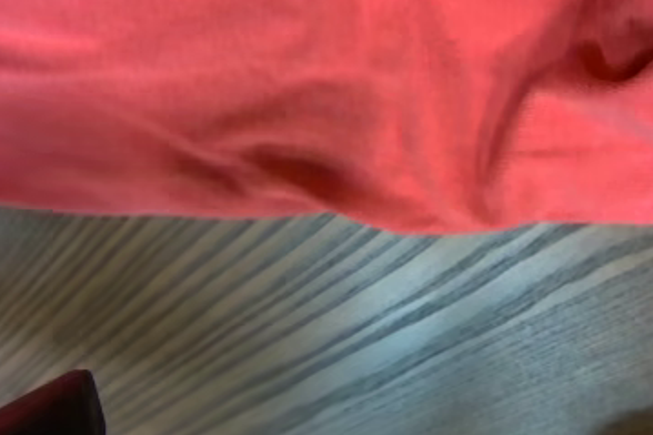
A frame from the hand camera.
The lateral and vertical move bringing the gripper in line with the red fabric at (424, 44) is 0.3 inches right and 1.5 inches up.
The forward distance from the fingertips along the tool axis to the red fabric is 3.8 inches.
